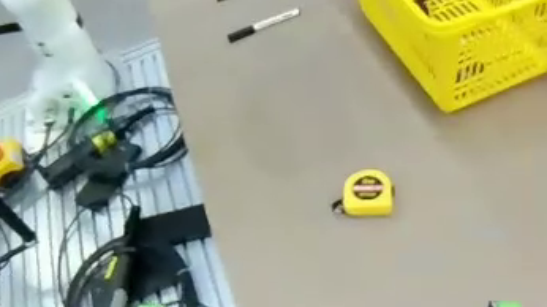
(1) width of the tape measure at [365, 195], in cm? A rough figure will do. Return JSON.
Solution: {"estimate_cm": 6}
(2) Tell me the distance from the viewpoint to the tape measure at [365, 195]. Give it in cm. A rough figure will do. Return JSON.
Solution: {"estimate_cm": 70}
